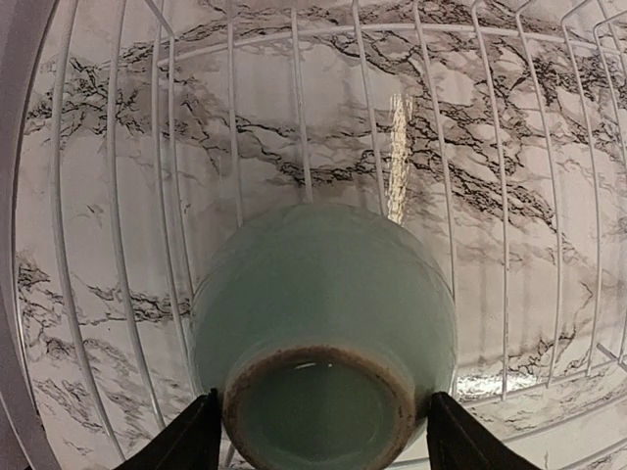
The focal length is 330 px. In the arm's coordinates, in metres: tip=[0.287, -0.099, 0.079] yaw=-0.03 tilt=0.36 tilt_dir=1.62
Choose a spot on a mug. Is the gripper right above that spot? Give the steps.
Mug: pixel (325, 343)
Going straight down, the gripper lands at: (323, 413)
Error right in the picture ≈ 0.001 m
Error up in the picture ≈ 0.029 m
Picture right, in the arm's axes = (cos(yaw), sin(yaw)) = (cos(-0.03), sin(-0.03)) = (1.000, -0.030)
Picture up, in the arm's axes = (-sin(yaw), cos(yaw)) = (0.030, 1.000)
Move = error right × picture right + error up × picture up = 0.001 × (1.000, -0.030) + 0.029 × (0.030, 1.000) = (0.002, 0.029) m
Goal = tip + move = (0.287, -0.099) + (0.002, 0.029) = (0.289, -0.070) m
Length of the move = √(0.002² + 0.029²) = 0.029 m
Lined up (within 0.02 m)? 0.029 ≥ 0.02, so no
